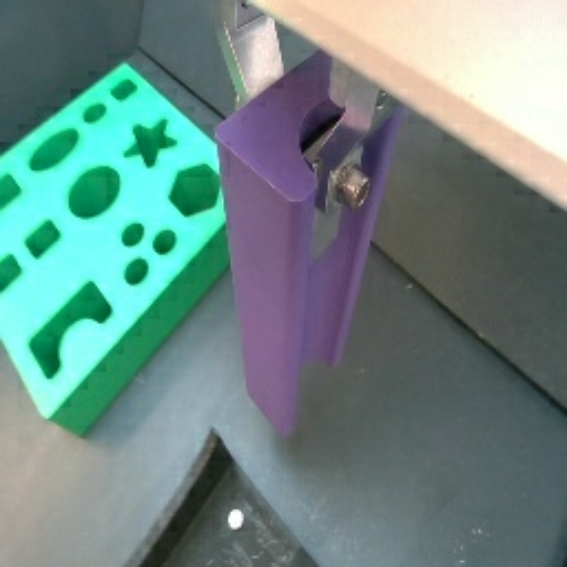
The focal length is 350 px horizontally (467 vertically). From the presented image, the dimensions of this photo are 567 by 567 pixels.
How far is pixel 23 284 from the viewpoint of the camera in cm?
29.9

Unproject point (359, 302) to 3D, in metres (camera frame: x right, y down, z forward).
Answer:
(0.081, 0.014, 0.337)

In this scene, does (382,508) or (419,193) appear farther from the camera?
(419,193)

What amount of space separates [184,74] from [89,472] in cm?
37.7

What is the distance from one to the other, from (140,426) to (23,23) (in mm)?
387

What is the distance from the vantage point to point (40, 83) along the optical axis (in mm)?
435

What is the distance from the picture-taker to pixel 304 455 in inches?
11.22

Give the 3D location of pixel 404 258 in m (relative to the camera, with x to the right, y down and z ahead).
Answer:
(0.125, -0.019, 0.339)

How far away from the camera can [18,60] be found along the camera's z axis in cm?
41.4

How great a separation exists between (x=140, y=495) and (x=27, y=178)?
0.863 feet

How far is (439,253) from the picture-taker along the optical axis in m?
0.321

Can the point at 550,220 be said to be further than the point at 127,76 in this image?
No

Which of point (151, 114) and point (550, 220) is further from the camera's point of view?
point (151, 114)

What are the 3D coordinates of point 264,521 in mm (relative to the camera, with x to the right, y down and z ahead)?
(-9, 136, 261)

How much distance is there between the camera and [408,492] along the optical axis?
0.271 meters

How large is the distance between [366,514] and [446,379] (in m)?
0.114

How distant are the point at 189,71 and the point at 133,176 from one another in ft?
0.578

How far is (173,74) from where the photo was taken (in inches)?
18.72

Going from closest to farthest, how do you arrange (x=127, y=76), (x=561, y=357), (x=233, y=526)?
(x=233, y=526)
(x=561, y=357)
(x=127, y=76)

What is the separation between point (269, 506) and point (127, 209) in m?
0.236

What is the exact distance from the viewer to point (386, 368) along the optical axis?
31.1cm

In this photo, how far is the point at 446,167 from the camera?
309 millimetres

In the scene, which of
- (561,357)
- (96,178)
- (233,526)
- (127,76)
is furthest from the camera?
(127,76)
